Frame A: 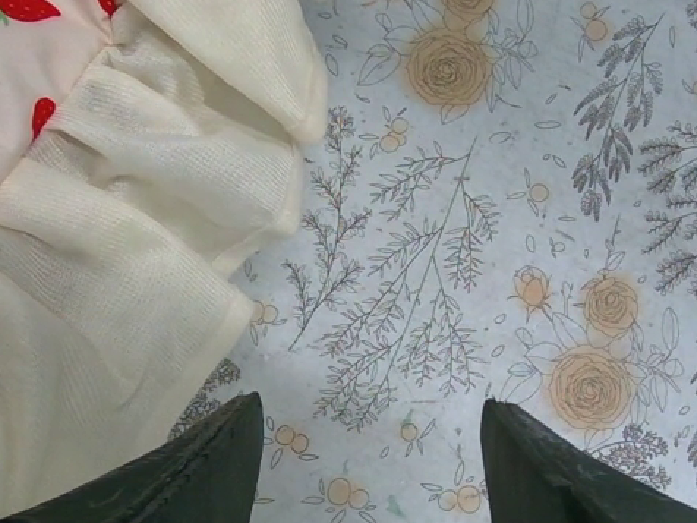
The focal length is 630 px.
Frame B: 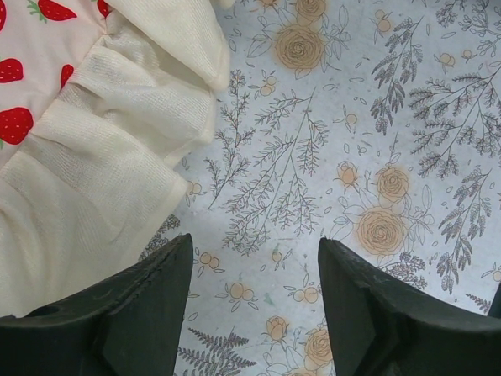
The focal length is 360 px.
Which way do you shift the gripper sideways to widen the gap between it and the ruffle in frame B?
right

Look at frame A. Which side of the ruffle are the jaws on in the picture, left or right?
right

